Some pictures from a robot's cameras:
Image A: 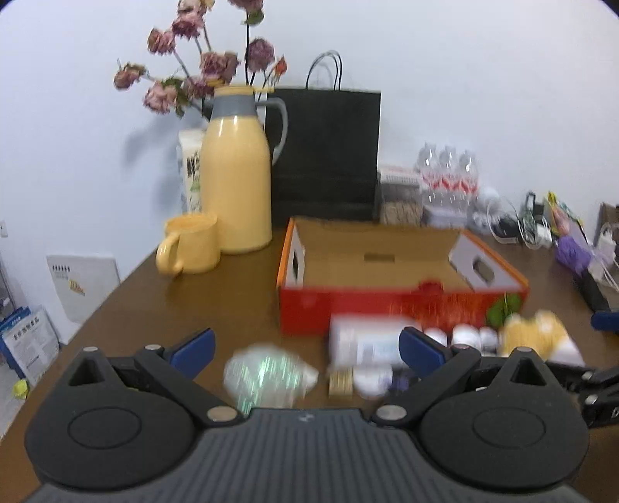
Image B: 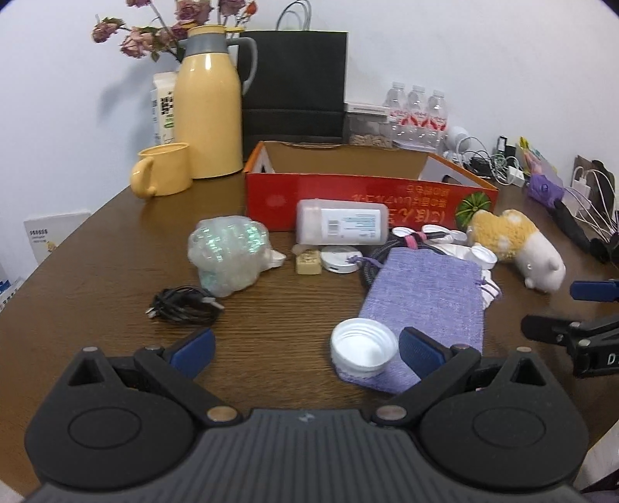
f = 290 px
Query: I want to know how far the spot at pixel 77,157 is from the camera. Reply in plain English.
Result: From where the picture was taken, the spot at pixel 77,157 is about 67.9 centimeters away.
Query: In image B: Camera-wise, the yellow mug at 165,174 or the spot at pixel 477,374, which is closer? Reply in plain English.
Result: Of the yellow mug at 165,174 and the spot at pixel 477,374, the shallower in depth is the spot at pixel 477,374.
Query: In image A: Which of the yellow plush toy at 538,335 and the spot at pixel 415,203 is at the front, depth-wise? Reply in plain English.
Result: Looking at the yellow plush toy at 538,335 and the spot at pixel 415,203, the camera sits closer to the yellow plush toy at 538,335.
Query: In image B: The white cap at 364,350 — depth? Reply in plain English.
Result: The z-distance from the camera to the white cap at 364,350 is 16.2 centimeters.
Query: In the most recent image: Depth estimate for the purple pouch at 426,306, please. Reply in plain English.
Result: The scene depth at the purple pouch at 426,306 is 20.4 centimeters.
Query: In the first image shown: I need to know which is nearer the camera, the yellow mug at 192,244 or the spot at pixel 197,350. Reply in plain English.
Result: Between the yellow mug at 192,244 and the spot at pixel 197,350, the lens is nearest to the spot at pixel 197,350.
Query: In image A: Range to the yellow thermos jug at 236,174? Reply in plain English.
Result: The scene depth at the yellow thermos jug at 236,174 is 48.1 centimeters.
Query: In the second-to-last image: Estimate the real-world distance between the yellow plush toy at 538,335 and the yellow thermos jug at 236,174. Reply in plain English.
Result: The straight-line distance between the yellow plush toy at 538,335 and the yellow thermos jug at 236,174 is 51.1 centimeters.
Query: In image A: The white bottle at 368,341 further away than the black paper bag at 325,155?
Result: No.
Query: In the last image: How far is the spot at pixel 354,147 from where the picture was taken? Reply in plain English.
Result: Relative to the camera, the spot at pixel 354,147 sits at a depth of 49.7 centimeters.
